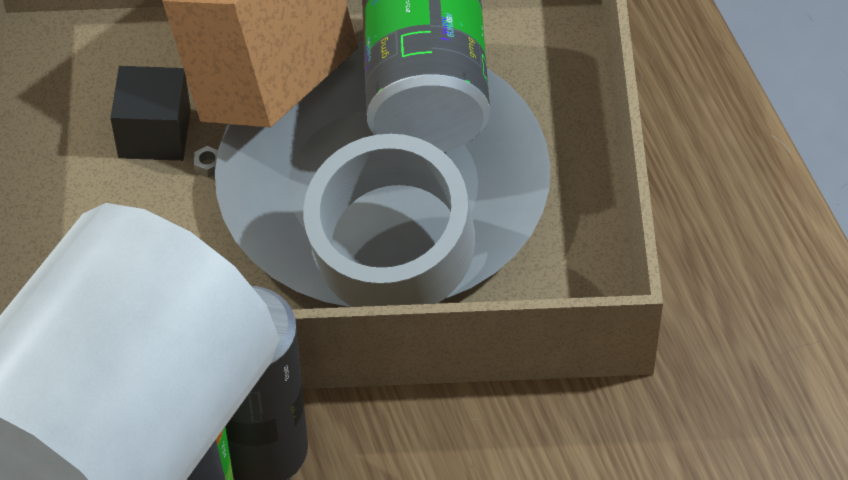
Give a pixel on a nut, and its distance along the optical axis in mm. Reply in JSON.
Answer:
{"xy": [203, 156], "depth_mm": 1449}

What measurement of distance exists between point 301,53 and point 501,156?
0.138 m

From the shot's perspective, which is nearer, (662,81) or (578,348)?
(578,348)

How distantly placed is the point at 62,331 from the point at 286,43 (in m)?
0.502

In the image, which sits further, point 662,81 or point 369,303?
point 662,81

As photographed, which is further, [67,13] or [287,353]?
[67,13]

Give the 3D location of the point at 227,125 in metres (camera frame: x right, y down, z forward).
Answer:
(-0.123, -0.072, 1.468)

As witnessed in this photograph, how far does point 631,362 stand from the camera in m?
1.351

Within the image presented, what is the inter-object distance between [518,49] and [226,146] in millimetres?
204

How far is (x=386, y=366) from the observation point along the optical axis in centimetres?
134.4

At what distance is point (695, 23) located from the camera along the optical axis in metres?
1.517

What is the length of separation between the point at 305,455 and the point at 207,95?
0.235 meters

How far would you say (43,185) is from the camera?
1.443 m

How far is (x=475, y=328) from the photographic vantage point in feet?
4.313

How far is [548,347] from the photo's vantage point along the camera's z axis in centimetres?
133.4

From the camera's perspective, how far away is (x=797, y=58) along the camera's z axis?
93.06 inches

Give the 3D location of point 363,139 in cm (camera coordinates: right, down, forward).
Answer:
(-3.5, -5.8, 135.8)

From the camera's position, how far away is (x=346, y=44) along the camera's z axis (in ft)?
4.774
